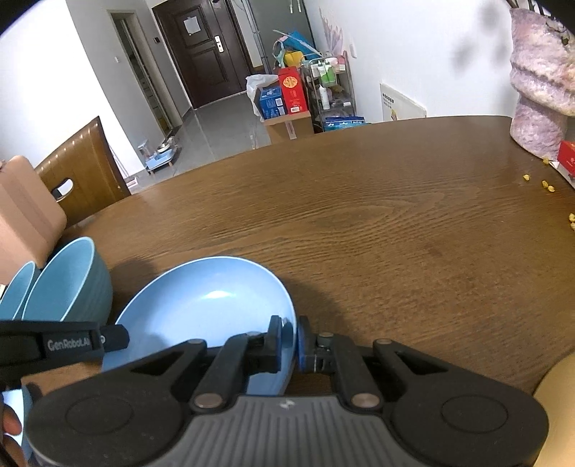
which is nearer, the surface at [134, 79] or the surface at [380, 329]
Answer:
Comparing the surface at [134, 79] and the surface at [380, 329], the smaller distance from the camera belongs to the surface at [380, 329].
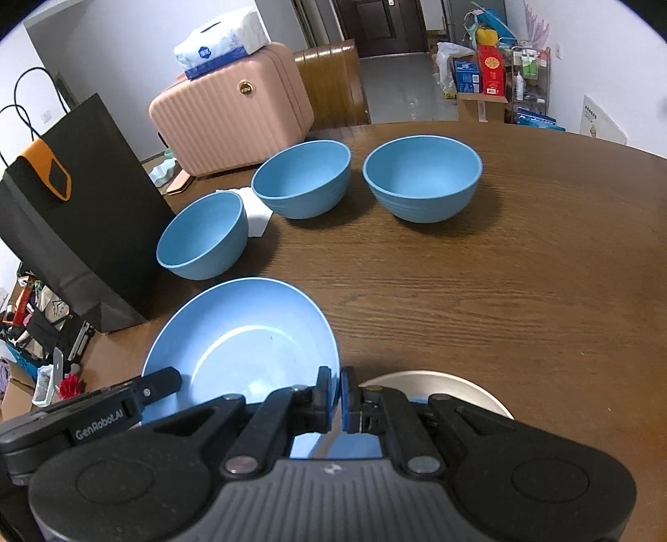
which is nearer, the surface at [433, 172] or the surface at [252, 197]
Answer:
Comparing the surface at [433, 172] and the surface at [252, 197], the smaller distance from the camera belongs to the surface at [433, 172].
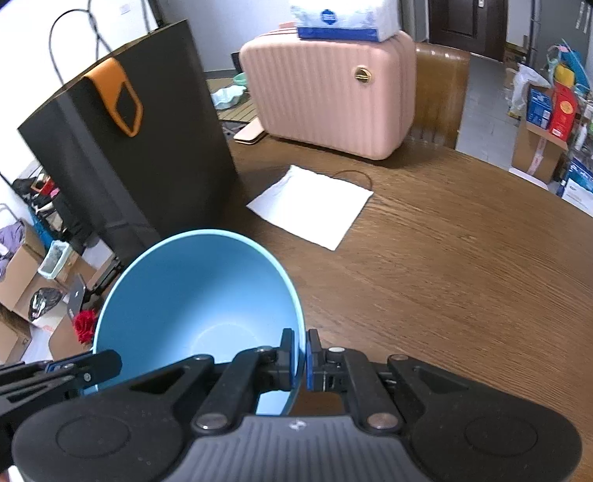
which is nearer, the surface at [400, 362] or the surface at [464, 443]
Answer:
Comparing the surface at [400, 362] and the surface at [464, 443], the smaller distance from the camera belongs to the surface at [464, 443].
